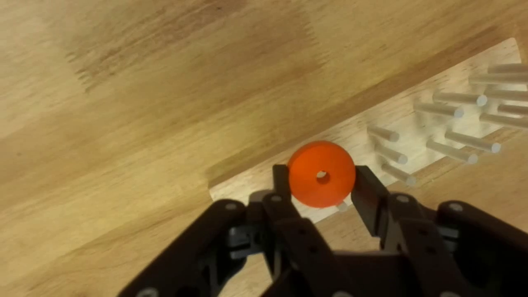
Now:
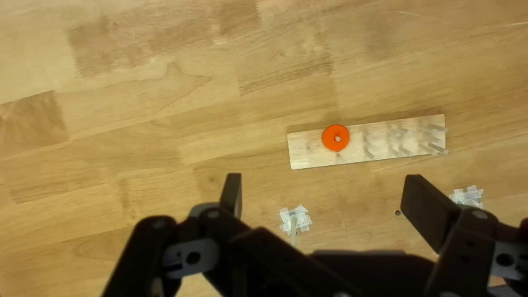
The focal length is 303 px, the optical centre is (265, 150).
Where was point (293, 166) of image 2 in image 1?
hidden
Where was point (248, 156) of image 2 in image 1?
[153, 225]
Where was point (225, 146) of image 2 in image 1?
[88, 218]
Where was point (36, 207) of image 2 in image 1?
out of view
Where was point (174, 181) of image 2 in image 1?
out of view
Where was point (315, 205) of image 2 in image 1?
hidden
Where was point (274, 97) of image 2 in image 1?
[172, 77]
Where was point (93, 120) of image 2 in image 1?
out of view
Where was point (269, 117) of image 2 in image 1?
[176, 127]
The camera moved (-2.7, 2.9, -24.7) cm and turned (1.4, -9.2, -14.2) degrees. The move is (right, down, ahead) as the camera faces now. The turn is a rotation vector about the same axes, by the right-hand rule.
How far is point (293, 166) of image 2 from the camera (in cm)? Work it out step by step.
In image 1: hidden, so can't triangulate
Depth by eye ≈ 44.3 cm
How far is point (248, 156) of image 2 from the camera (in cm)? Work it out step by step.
In image 1: (153, 225)
Lens distortion: small
With the camera's turn undone = (153, 225) rotated by (-1.4, 9.2, 14.2) degrees = (190, 206)
Shift in x = 190 - 248 = -58 px
Pixels from centre = 190 - 265 = -75 px
Depth = (focal length * move right - pixels from centre * move ahead) / shift = (303 * (-2.7) - (-75) * (-24.7)) / (-58) = (-818.1 - 1852.5) / (-58) = -2670.6 / (-58) = 46.0 cm
